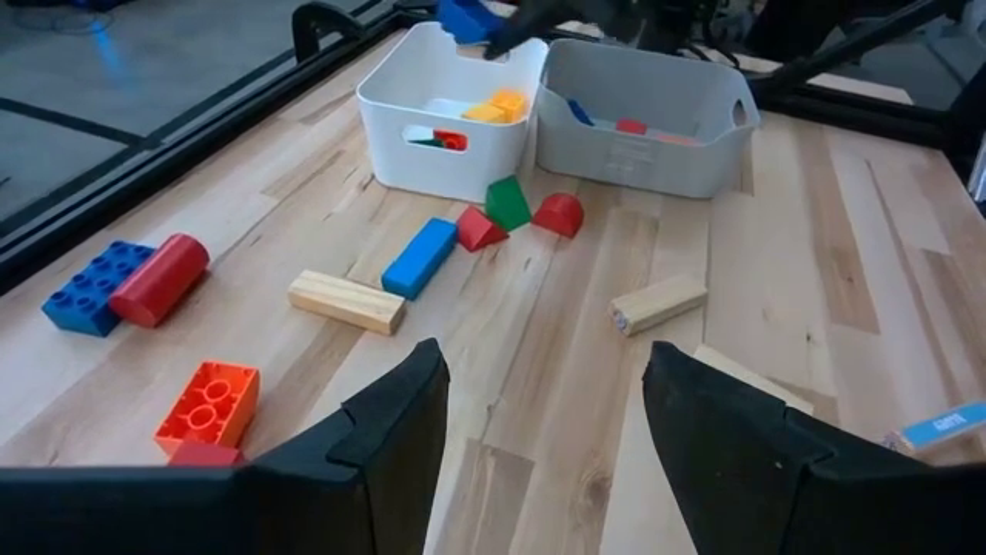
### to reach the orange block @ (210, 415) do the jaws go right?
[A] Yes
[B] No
B

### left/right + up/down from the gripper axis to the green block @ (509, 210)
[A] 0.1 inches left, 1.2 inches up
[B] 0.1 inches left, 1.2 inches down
B

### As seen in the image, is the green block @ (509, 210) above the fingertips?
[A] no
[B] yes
B

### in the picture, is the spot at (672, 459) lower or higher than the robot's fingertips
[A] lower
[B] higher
A

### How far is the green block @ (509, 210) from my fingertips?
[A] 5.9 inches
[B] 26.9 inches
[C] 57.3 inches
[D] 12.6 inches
D

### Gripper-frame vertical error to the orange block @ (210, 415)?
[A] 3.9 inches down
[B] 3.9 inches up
A

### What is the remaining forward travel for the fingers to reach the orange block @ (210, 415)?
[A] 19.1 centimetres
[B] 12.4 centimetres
B

